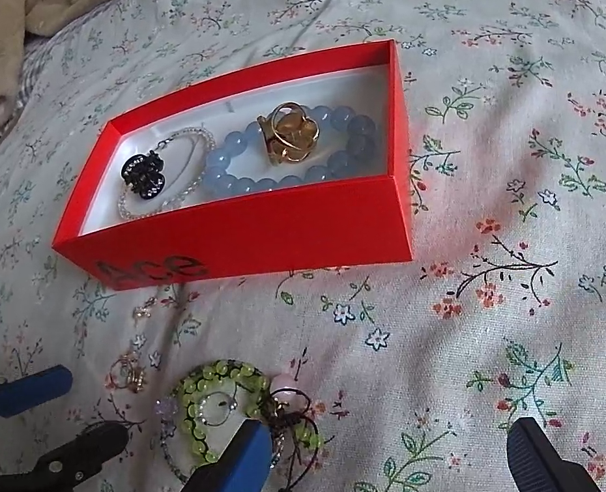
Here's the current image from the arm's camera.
How far back is pixel (x=538, y=44) relative to pixel (x=577, y=208), as seen by the camera?
A: 5.2 inches B: 2.7 inches
Answer: B
What's the range from the camera to pixel (x=592, y=229)?
A: 11.6 inches B: 6.0 inches
Answer: B
How much further away from here is pixel (x=159, y=167) than pixel (x=588, y=390)?
A: 7.1 inches B: 14.7 inches C: 30.4 inches D: 3.4 inches
Answer: D
Find the distance between pixel (x=536, y=79) and the camera.
A: 3.6 inches B: 5.4 inches C: 12.2 inches D: 8.1 inches
Answer: D
